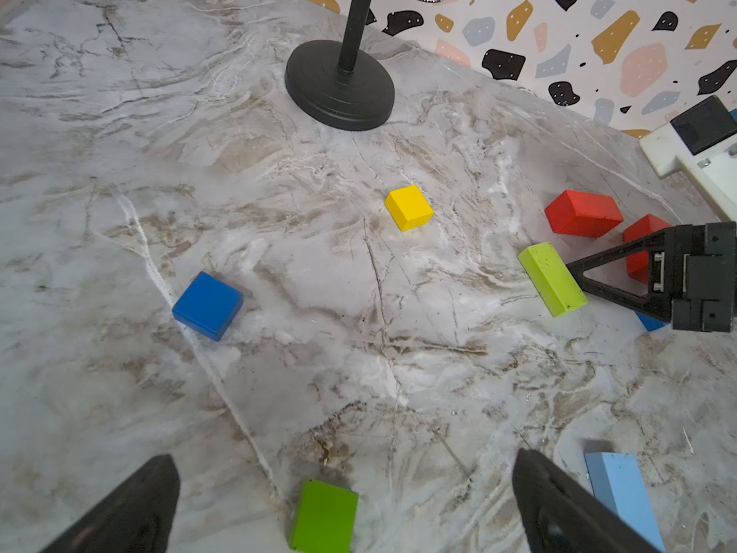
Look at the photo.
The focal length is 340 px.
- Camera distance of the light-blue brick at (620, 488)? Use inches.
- Maybe 9.1 in.
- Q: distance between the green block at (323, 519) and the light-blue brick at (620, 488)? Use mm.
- Close to 197 mm.
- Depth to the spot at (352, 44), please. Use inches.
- It's about 12.6 in away.
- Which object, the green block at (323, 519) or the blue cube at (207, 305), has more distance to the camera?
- The blue cube is farther.
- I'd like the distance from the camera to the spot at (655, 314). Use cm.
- Close to 26.9 cm.
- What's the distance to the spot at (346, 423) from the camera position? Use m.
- I'd say 0.211 m.
